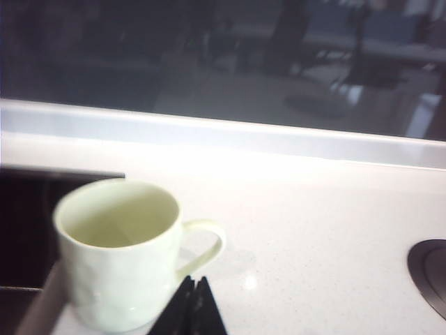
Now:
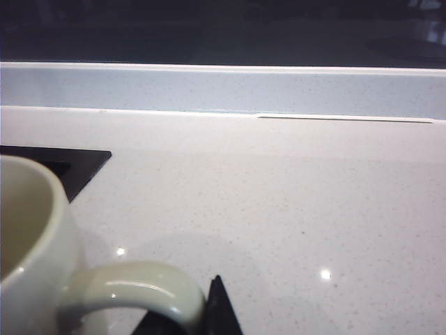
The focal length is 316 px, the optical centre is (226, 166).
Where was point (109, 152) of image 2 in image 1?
[124, 173]
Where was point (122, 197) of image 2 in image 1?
hidden
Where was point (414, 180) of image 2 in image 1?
[308, 193]
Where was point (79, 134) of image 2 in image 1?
[95, 159]
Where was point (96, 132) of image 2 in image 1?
[107, 158]
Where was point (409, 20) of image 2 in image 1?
[308, 99]
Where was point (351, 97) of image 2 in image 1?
[276, 142]
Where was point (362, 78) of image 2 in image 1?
[282, 131]
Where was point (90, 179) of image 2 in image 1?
hidden
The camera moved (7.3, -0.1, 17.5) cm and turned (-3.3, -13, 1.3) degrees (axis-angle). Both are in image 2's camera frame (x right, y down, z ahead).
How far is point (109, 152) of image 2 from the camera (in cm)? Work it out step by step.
In image 1: (124, 173)
Lens distortion: small
Without the rotation = (124, 173) rotated by (3.3, 13, -1.3) degrees = (199, 156)
Disparity in x = 199 - 109 = 90 px
Pixels from centre = 199 - 226 = -27 px
Depth = (focal length * move right - pixels from centre * move ahead) / disparity = (316 * 7.3 - (-27) * 17.5) / 90 = (2306.8 - (-472.5)) / 90 = 2779.3 / 90 = 30.9 cm
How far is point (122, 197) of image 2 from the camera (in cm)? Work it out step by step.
In image 1: hidden, so can't triangulate
Depth by eye: about 24.7 cm
